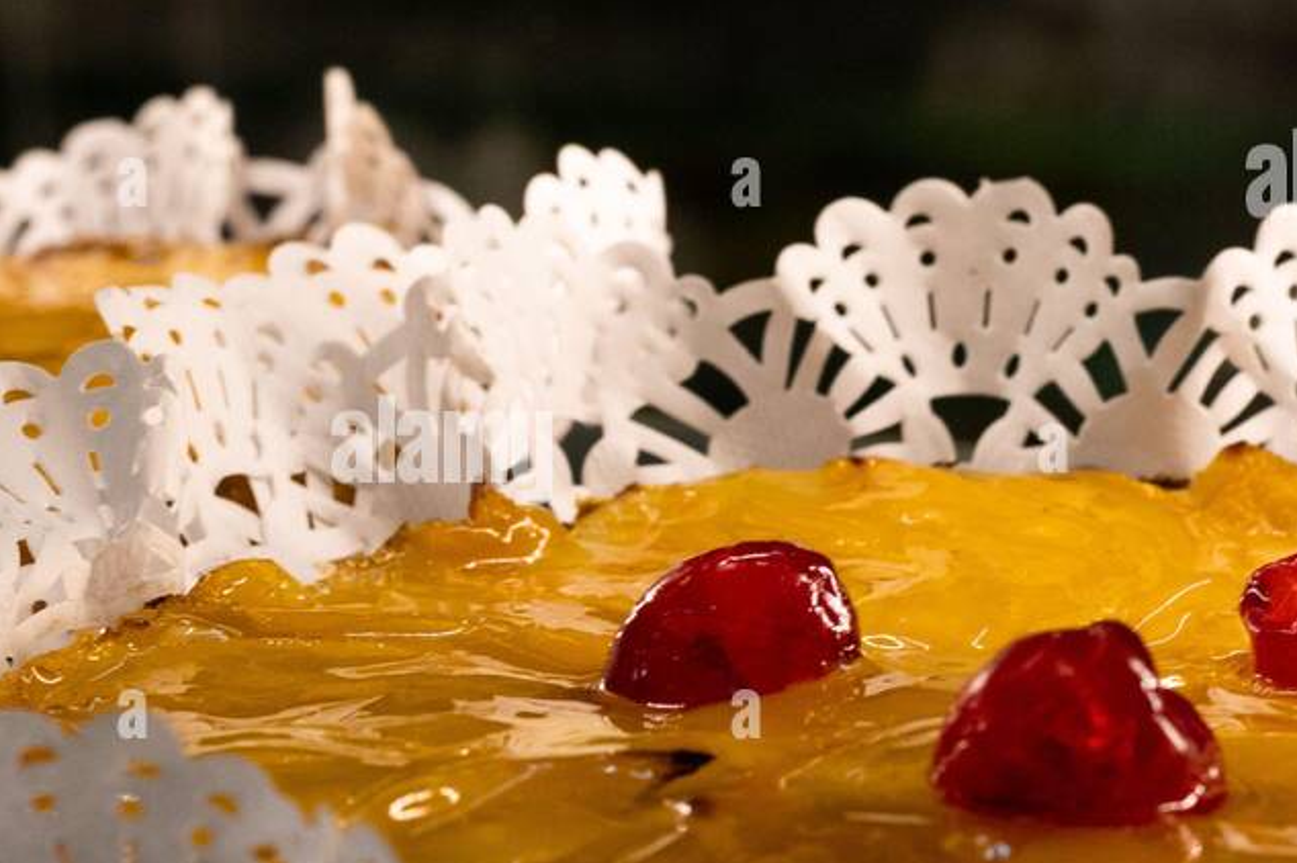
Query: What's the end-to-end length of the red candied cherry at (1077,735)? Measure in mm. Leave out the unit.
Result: 21
